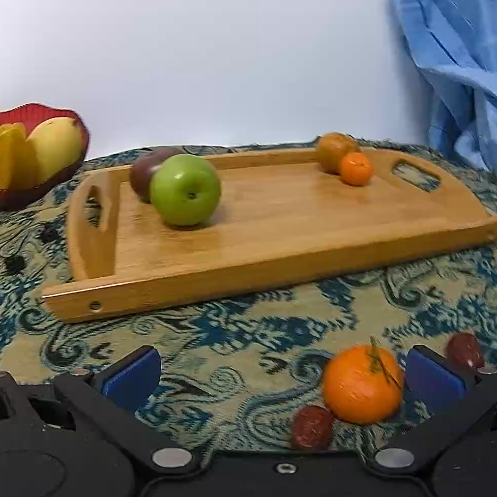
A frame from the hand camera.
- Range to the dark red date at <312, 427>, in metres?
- 0.152 m or so.
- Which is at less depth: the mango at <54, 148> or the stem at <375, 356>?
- The stem, it seems.
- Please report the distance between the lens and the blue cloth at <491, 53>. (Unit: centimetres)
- Its depth is about 61.2 cm.
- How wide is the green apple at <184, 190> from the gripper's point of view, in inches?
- Maybe 2.2 in.
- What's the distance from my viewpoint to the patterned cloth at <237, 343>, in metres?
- Depth: 0.205 m.
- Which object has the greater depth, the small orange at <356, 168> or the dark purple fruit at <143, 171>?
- The small orange, I'd say.
